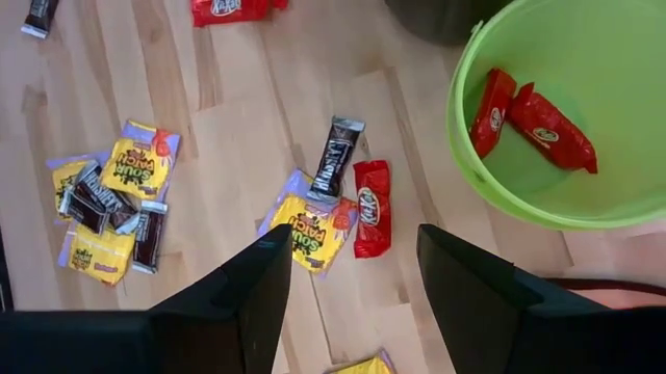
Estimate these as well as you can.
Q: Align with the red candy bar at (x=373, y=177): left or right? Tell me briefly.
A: That's right.
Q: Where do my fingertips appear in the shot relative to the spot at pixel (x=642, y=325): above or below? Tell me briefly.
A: The fingertips appear above the spot at pixel (x=642, y=325) in the shot.
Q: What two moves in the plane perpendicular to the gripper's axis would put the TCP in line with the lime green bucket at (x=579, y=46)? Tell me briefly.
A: Shift 17.0 centimetres right and 6.5 centimetres up.
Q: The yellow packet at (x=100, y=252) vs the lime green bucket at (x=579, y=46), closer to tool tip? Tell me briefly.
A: The lime green bucket is the closer one.
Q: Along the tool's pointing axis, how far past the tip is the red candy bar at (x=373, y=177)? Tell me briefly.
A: It's 19.8 centimetres.
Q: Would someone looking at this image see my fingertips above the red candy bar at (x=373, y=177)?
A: No.
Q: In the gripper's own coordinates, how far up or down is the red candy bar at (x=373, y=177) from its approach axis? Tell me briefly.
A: Move the gripper 4.6 centimetres down.
